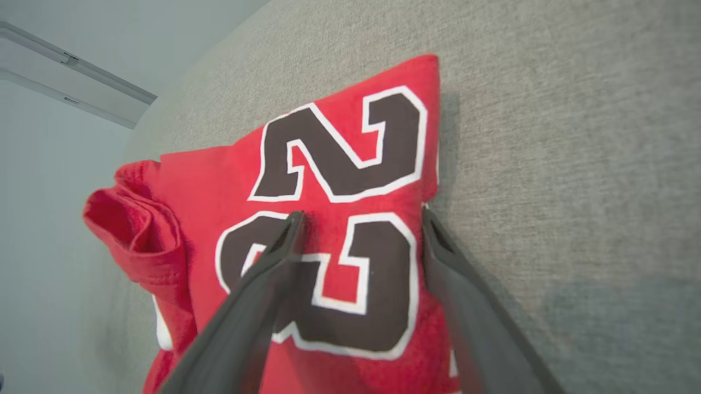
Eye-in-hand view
**Question:** Does the point at (404, 179) fall at a range of less than 4 cm from the camera? True or false?
**Answer:** false

**Question:** Does the point at (243, 197) fall at a range of less than 5.6 cm from the camera? True or false?
**Answer:** false

**Question:** Does the point at (161, 320) fall at a range of less than 30 cm from the camera? True or false?
**Answer:** true

**Question:** Does the point at (597, 110) fall at a range of less than 18 cm from the camera? True or false?
**Answer:** true

**Question:** Does the point at (111, 357) fall at a range of less than 70 cm from the camera? True or false?
**Answer:** true

**Question:** Does the point at (126, 247) fall at a range of less than 7 cm from the camera? True or false?
**Answer:** false

**Question:** Depth of the point at (532, 161) from the viewer?
**Answer:** 9.4 cm

**Question:** what is distance between the point at (111, 357) and the point at (532, 161)
**Answer:** 41.9 cm

